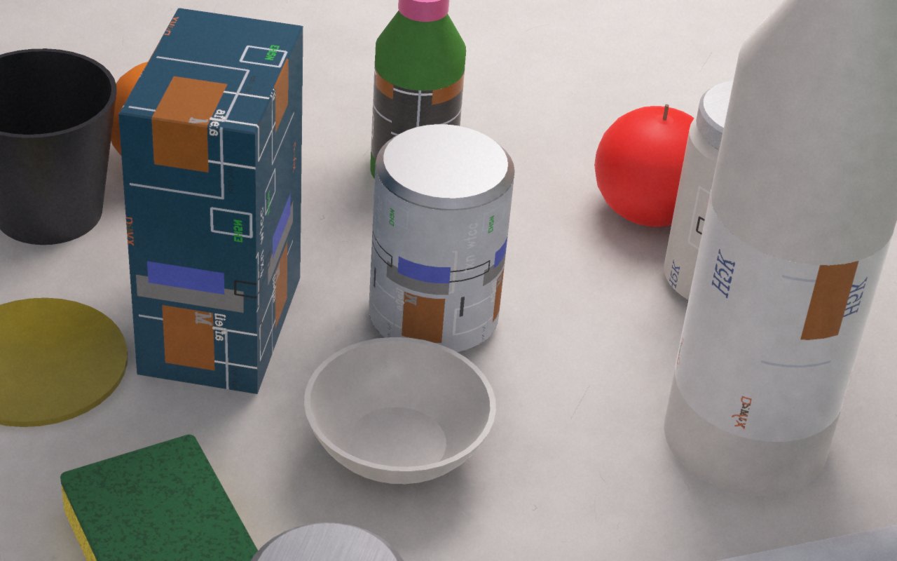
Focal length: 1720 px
For a two-finger grasp, how wide is the can near [439, 235] in meters?

I'd estimate 0.07 meters.

how long is the can near [439, 235] actually, not in the image
In meters, please.

Around 0.12 meters long.

Longest visible extent of the box near [214, 197] in meters?

I'd say 0.20 meters.

